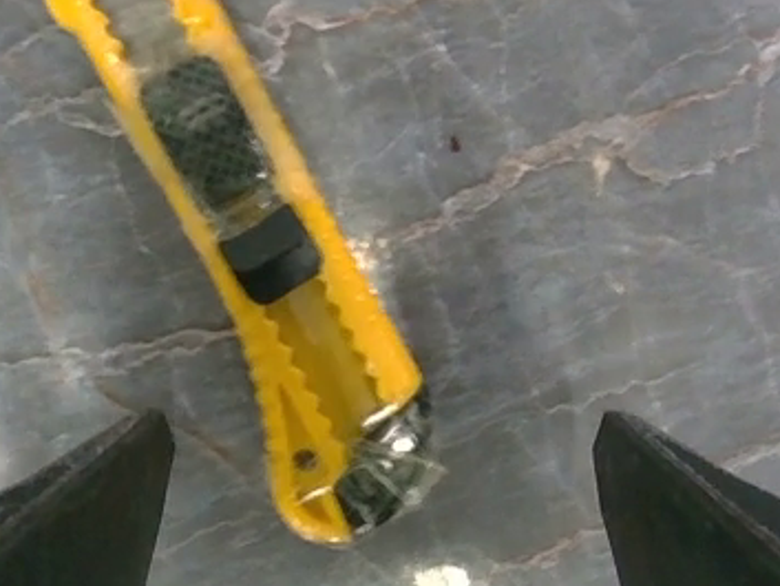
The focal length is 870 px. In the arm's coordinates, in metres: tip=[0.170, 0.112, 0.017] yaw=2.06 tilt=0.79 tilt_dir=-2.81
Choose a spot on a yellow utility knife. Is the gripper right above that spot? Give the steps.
Yellow utility knife: pixel (222, 178)
Going straight down, the gripper lands at: (379, 430)
Offset right in the picture ≈ -0.026 m
Offset up in the picture ≈ 0.043 m
Picture right, in the arm's axes = (cos(yaw), sin(yaw)) = (cos(2.06), sin(2.06)) = (-0.470, 0.883)
Picture up, in the arm's axes = (-sin(yaw), cos(yaw)) = (-0.883, -0.470)
Move = offset right × picture right + offset up × picture up = -0.026 × (-0.470, 0.883) + 0.043 × (-0.883, -0.470) = (-0.026, -0.043) m
Target = tip + move = (0.170, 0.112) + (-0.026, -0.043) = (0.144, 0.069) m
Length of the move = √((-0.026)² + (-0.043)²) = 0.050 m
Lined up (within 0.02 m)? 0.050 ≥ 0.02, so no
